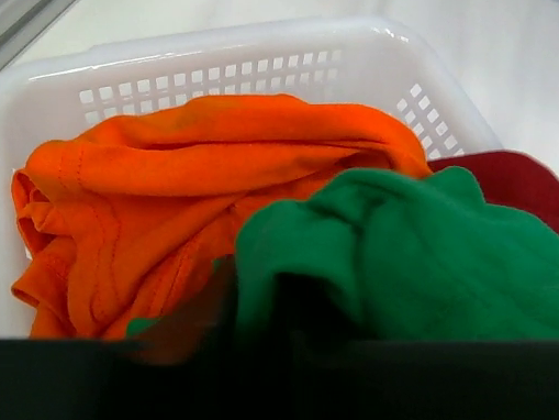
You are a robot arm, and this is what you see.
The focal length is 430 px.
[INFO] point [515, 246] depth from viewpoint: 0.106 m
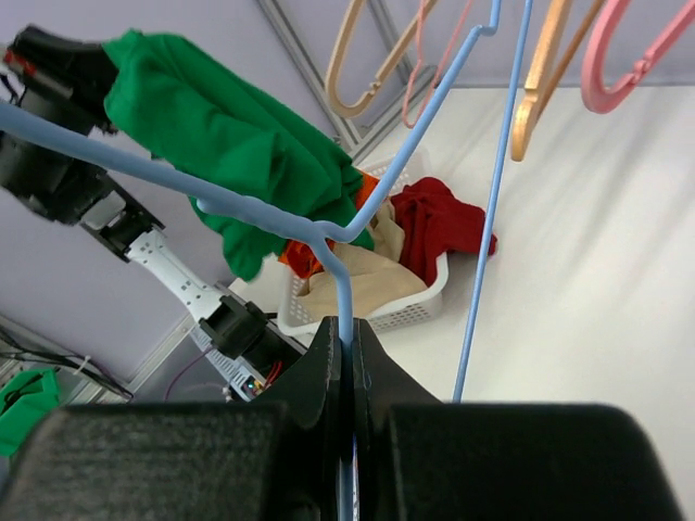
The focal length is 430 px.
[INFO] point [274, 303] depth from viewpoint: 0.843 m
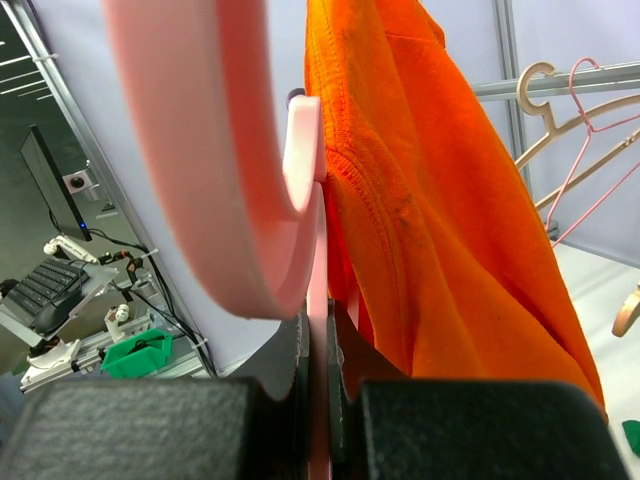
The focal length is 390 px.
[INFO] point [609, 339] depth from viewpoint: 0.743 m
